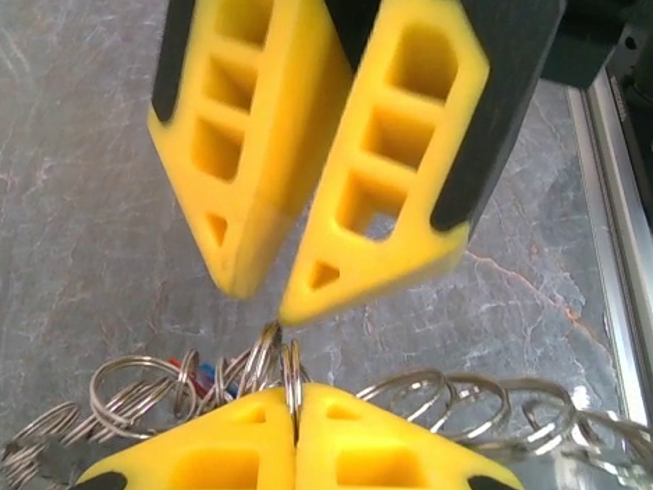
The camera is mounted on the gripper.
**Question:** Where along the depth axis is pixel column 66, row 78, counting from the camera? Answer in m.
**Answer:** 0.404 m

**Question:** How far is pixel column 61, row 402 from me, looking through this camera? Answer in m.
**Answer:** 0.251 m

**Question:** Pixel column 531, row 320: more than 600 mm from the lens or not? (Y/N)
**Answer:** N

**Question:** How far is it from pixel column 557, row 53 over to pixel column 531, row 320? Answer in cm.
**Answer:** 17.7 cm

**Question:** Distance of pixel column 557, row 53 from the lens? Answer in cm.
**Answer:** 12.1 cm

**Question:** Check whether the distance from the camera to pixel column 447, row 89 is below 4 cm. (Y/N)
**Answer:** N

